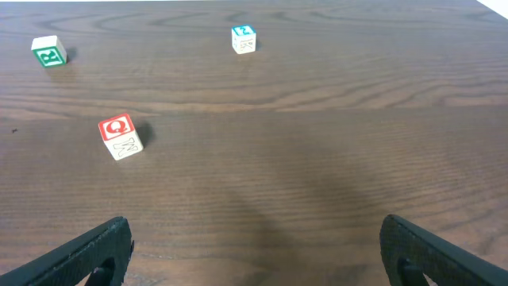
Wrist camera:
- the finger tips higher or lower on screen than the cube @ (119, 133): lower
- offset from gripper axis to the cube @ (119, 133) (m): left 0.131 / down 0.026
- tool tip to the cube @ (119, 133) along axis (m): 0.159
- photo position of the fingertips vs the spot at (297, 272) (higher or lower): higher
